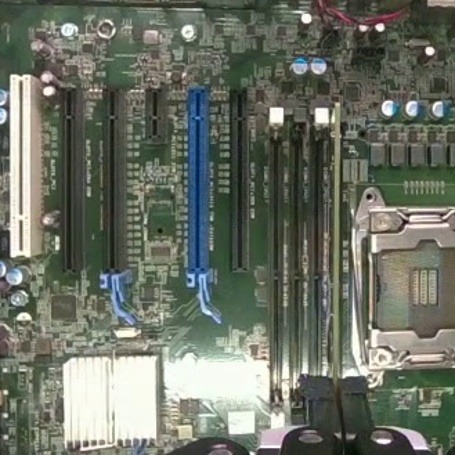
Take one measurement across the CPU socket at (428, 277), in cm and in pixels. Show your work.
Real size ≈ 8.3 cm
Opposite edges: (428, 206), (428, 367)
Size in pixels = 367 − 206 = 161 px
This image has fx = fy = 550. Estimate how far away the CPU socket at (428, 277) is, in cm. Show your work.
Depth = focal length × real size / size in pixels = 550 × 8.3 / 161 = 28.4 cm
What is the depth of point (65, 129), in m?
0.265
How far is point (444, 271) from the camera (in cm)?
28.3
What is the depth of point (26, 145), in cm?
25.5
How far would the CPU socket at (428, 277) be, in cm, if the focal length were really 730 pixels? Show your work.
Depth = focal length × real size / size in pixels = 730 × 8.3 / 161 = 37.6 cm
